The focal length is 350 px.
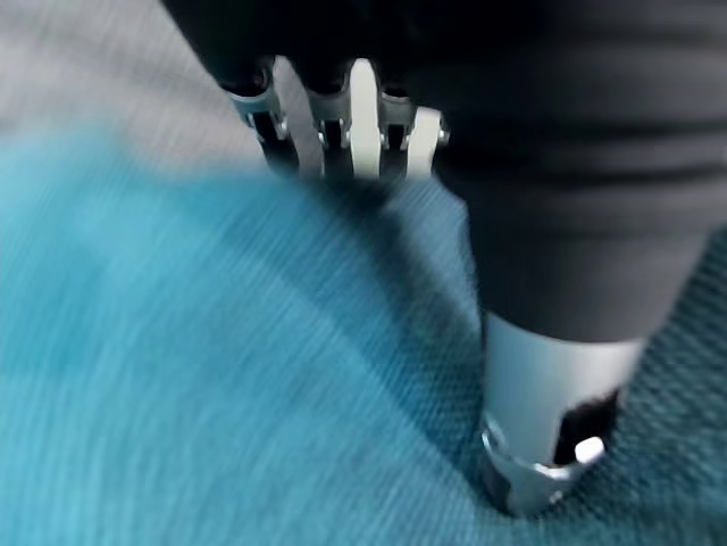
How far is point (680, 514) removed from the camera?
0.285 feet

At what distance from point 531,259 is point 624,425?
0.069 metres

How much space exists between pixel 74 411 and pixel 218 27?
10.7cm

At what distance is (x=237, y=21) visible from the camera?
3.13 inches

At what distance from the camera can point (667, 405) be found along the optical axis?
96mm

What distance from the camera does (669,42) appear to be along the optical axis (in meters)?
0.041

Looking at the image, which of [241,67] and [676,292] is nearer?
[676,292]

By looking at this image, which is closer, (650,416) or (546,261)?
(546,261)

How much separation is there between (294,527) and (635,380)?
0.102 m

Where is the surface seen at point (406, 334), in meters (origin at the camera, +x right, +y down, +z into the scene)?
(0.011, 0.013, 0.108)

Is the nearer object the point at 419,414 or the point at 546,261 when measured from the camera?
the point at 546,261

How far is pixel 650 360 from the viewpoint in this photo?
10.0 centimetres

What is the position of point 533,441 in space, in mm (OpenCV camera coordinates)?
(40, 37, 88)

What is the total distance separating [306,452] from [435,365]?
0.147 feet

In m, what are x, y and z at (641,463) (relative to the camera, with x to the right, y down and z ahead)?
(0.073, 0.046, 0.096)

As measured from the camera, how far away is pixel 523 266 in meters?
0.068

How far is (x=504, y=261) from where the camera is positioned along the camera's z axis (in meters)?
0.069

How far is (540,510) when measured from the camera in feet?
0.319

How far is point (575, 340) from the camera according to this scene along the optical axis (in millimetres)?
72

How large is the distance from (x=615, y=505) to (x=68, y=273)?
178 millimetres

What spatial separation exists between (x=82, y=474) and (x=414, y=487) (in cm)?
9.0
